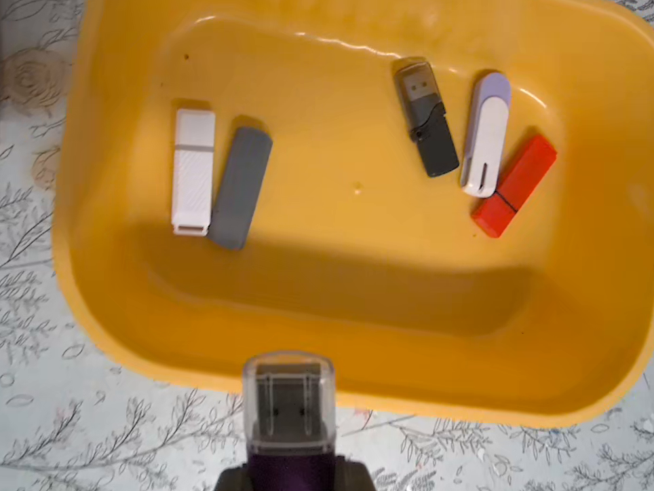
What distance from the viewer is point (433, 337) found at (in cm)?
24.7

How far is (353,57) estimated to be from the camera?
221 millimetres

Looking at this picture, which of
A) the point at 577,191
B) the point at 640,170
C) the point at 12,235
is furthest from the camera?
the point at 577,191

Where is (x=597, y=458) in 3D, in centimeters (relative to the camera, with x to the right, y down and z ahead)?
(15.2, 11.3, 28.5)

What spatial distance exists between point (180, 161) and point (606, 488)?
0.294 m

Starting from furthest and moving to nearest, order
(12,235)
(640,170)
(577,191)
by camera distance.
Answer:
(577,191), (640,170), (12,235)

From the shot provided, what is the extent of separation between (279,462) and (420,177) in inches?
7.12

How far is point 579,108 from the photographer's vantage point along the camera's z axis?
0.801 ft

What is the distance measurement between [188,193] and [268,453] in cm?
14.8

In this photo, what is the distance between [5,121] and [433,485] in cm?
27.4

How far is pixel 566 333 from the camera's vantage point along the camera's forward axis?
0.258m

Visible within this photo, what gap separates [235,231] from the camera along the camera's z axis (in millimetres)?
212

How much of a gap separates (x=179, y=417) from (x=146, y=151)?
0.122 meters

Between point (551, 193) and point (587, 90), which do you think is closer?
point (587, 90)

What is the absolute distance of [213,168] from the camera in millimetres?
210

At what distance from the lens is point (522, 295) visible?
0.851 ft

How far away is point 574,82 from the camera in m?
0.233

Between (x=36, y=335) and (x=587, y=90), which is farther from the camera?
(x=587, y=90)

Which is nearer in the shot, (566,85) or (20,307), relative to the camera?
(20,307)

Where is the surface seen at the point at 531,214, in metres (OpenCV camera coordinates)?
(0.107, -0.016, 0.254)

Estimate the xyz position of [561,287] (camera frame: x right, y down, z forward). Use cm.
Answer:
(12.4, 2.0, 26.1)

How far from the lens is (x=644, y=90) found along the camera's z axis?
215 millimetres

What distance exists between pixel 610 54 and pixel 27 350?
0.288 meters
